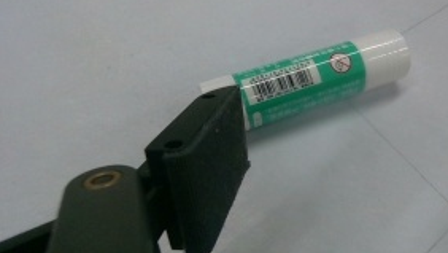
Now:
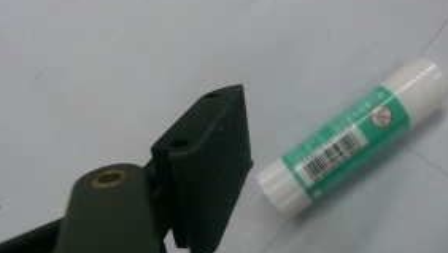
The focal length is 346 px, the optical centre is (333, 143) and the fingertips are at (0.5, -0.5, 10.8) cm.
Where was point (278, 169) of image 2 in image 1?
[225, 82]
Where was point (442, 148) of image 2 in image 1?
[393, 123]
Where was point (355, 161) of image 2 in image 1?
[304, 97]
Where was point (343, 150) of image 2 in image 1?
[296, 82]
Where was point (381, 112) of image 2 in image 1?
[342, 59]
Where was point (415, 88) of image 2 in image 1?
[379, 52]
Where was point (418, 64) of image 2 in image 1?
[388, 34]
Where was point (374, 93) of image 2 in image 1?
[340, 44]
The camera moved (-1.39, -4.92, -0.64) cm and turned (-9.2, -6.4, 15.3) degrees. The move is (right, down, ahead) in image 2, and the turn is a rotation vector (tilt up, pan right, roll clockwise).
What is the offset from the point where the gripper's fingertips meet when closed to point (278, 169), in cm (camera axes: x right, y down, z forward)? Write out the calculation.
In image 1: (225, 82)
Lens distortion: small
Without the rotation = (225, 82) rotated by (9.2, 6.4, -15.3) degrees = (243, 52)
Parallax in y = 52 - 169 = -117 px
Pixels from centre = 52 - 143 = -91 px
Depth = (focal length × move down - pixels from centre × move ahead) / parallax = (346 × (-4.92) - (-91) × (-0.64)) / (-117) = (-1702.32 - 58.24) / (-117) = -1760.56 / (-117) = 15.0 cm
Right of the camera = (x - centre x) × depth / focal length = (278 - 333) × 15.0 / 346 = -2.4 cm
Down from the camera = (y - centre y) × depth / focal length = (169 - 143) × 15.0 / 346 = 1.1 cm
From the fingertips = (right, down, depth) - fingertips = (-2.4, 1.1, 15.0) - (0.5, -0.5, 10.8) = (-2.9, 1.6, 4.2) cm
Would closing now pinch that exact spot? no
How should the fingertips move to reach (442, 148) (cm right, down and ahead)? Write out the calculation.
In image 1: (393, 123)
Lens distortion: small
Without the rotation = (393, 123) rotated by (9.2, 6.4, -15.3) degrees = (420, 44)
Parallax in y = 44 - 148 = -104 px
Pixels from centre = 44 - 143 = -99 px
Depth = (focal length × move down - pixels from centre × move ahead) / parallax = (346 × (-4.92) - (-99) × (-0.64)) / (-104) = (-1702.32 - 63.36) / (-104) = -1765.68 / (-104) = 17.0 cm
Right of the camera = (x - centre x) × depth / focal length = (442 - 333) × 17.0 / 346 = 5.4 cm
Down from the camera = (y - centre y) × depth / focal length = (148 - 143) × 17.0 / 346 = 0.2 cm
From the fingertips = (right, down, depth) - fingertips = (5.4, 0.2, 17.0) - (0.5, -0.5, 10.8) = (4.9, 0.7, 6.2) cm
Would closing now pinch that exact spot? no
